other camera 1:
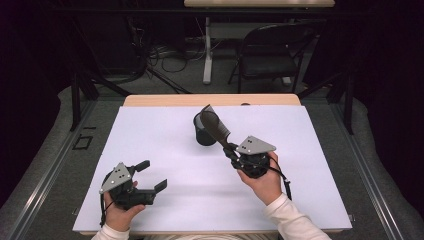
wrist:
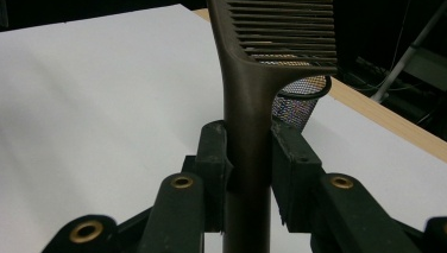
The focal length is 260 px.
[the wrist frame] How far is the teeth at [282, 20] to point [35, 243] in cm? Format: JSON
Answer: {"estimate_cm": 23.5}
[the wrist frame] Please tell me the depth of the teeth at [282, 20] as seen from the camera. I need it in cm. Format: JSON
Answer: {"estimate_cm": 8.6}
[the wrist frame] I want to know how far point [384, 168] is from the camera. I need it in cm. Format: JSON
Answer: {"estimate_cm": 31.2}
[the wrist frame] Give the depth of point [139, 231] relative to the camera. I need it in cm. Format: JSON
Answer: {"estimate_cm": 6.6}
